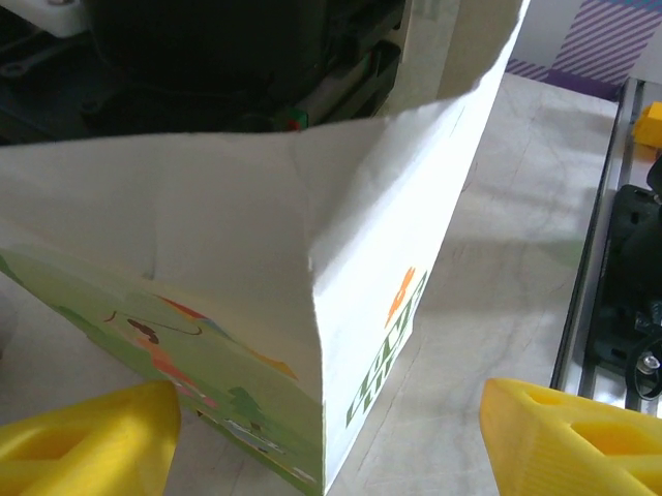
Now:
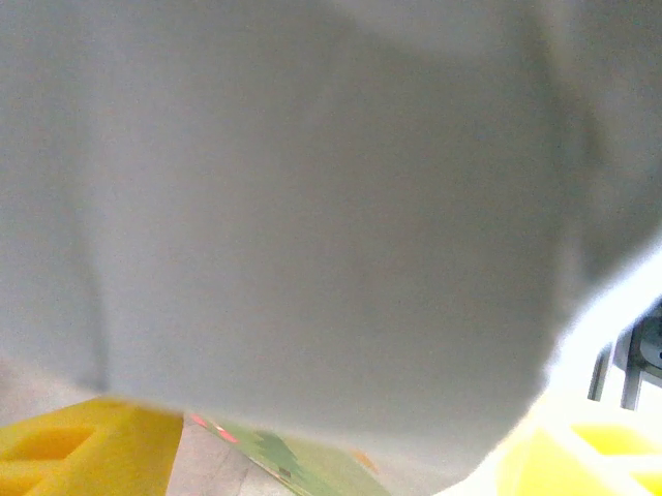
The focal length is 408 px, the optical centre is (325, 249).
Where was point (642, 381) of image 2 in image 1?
[597, 375]
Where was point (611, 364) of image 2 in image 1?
[570, 359]
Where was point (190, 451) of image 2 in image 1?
[190, 446]
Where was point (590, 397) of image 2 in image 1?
[550, 389]
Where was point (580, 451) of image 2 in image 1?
on the gripper
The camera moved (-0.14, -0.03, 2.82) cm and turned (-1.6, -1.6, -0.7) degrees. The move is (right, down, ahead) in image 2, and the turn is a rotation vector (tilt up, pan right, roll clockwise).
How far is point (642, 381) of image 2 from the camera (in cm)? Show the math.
In image 1: (597, 375)
Lens distortion: small
Corrected for the turn = (597, 375) rotated by (1.6, 1.6, 0.7) degrees = (610, 368)
Shift in x = 610 − 642 = -32 px
Pixels from centre = 610 − 325 = 285 px
Depth = (focal length × move right − pixels from centre × move ahead) ÷ shift = (408 × (-0.14) − 285 × 2.82) ÷ (-32) = (-57.12 − 803.7) ÷ (-32) = -860.82 ÷ (-32) = 26.9 cm
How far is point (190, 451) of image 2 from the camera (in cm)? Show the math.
In image 1: (190, 446)
Lens distortion: small
Corrected for the turn = (190, 446) rotated by (1.6, 1.6, 0.7) degrees = (202, 429)
Shift in y = 429 − 451 = -22 px
Pixels from centre = 429 − 249 = 180 px
Depth = (focal length × move down − pixels from centre × move ahead) ÷ shift = (408 × (-0.03) − 180 × 2.82) ÷ (-22) = (-12.24 − 507.6) ÷ (-22) = -519.84 ÷ (-22) = 23.6 cm
